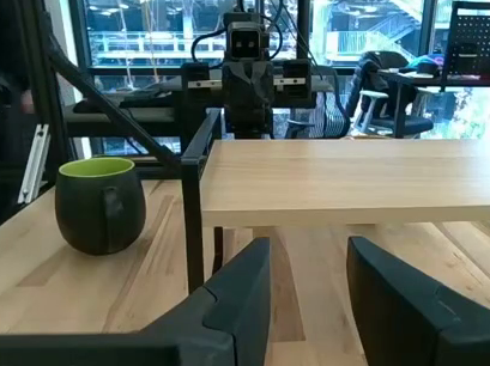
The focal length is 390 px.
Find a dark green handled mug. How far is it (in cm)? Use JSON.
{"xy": [100, 196], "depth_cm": 44.2}
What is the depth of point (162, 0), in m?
3.23
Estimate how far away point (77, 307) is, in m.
0.38
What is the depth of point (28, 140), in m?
0.73
